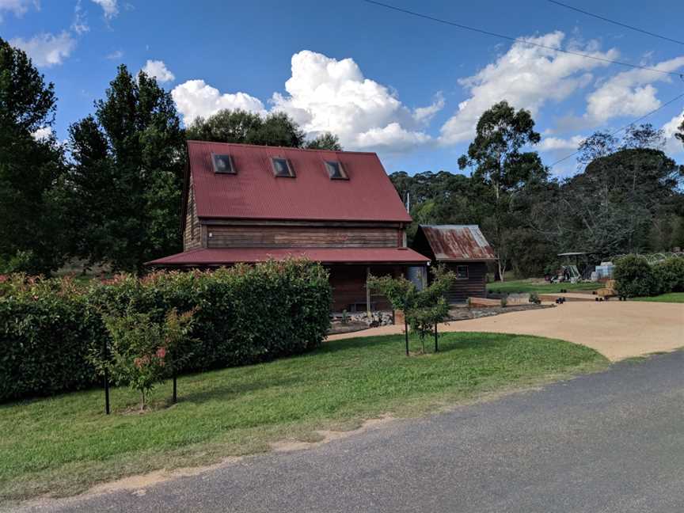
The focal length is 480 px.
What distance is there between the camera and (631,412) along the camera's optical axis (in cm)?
596

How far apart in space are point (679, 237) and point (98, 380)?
4917 centimetres

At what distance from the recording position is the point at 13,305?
820 cm

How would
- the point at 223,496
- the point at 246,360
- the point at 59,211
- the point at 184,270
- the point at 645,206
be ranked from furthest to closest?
the point at 645,206, the point at 59,211, the point at 184,270, the point at 246,360, the point at 223,496

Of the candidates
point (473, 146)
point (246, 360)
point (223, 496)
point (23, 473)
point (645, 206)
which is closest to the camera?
point (223, 496)

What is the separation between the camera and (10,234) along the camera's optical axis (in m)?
24.4

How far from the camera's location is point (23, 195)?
80.9ft

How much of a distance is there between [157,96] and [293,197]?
1586cm

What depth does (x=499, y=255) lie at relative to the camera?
166 ft

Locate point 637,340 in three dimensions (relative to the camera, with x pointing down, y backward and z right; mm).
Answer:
(2072, -11930, 7335)

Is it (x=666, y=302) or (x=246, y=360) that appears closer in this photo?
(x=246, y=360)

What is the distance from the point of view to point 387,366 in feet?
31.0

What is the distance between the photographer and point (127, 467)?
4660 mm

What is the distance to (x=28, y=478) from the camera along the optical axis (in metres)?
4.52

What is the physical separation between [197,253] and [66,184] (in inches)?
572

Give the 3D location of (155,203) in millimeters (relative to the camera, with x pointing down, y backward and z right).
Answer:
(-3240, -29594, -11473)

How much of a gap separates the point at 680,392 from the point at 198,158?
2230 cm

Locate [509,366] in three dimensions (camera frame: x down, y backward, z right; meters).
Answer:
(2.08, -9.08, 3.16)

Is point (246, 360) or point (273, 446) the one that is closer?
point (273, 446)

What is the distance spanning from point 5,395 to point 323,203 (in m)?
17.2

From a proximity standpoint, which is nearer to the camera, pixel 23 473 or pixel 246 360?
pixel 23 473

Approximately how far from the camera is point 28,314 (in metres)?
8.23

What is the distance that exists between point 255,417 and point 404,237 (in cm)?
1928
